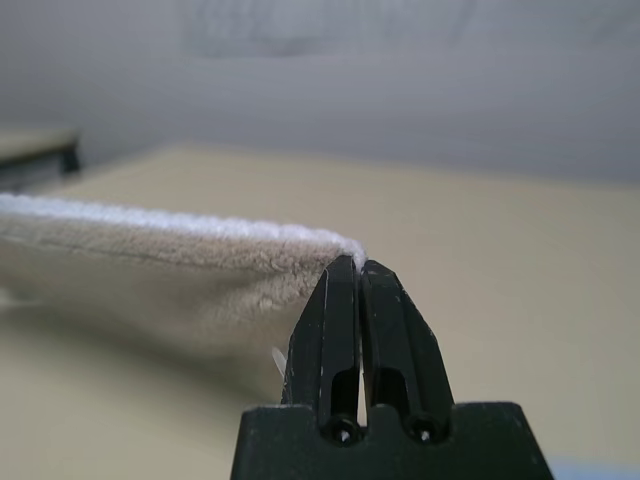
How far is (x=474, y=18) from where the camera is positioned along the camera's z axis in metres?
0.93

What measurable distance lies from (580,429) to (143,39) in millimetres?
1424

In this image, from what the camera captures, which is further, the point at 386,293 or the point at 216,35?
the point at 216,35

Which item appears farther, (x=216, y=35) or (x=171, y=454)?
(x=216, y=35)

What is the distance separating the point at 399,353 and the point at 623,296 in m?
0.53

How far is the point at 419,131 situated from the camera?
1059mm

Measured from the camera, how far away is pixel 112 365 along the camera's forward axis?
1.159 ft

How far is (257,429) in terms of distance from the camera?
0.06 metres

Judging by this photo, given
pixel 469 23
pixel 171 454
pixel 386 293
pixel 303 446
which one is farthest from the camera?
pixel 469 23

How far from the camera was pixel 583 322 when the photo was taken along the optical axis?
427 millimetres

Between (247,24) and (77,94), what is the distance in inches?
29.06

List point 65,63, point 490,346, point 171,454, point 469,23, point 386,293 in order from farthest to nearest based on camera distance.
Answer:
point 65,63 → point 469,23 → point 490,346 → point 171,454 → point 386,293

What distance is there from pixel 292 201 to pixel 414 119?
496 millimetres

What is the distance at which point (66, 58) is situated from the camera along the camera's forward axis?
1.36 meters

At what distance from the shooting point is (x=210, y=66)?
1190 mm

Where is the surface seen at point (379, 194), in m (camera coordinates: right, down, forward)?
(0.129, -0.096, 0.801)

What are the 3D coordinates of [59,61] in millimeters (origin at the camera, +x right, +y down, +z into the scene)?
(-907, -638, 1374)

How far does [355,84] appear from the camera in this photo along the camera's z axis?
1.07 meters

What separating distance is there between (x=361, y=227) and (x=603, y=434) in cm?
41.5

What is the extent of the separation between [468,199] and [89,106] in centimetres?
135.1

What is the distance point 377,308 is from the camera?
9.6 cm

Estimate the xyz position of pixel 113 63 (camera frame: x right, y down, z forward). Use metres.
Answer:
(-0.677, -0.597, 1.302)

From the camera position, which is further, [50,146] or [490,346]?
[50,146]
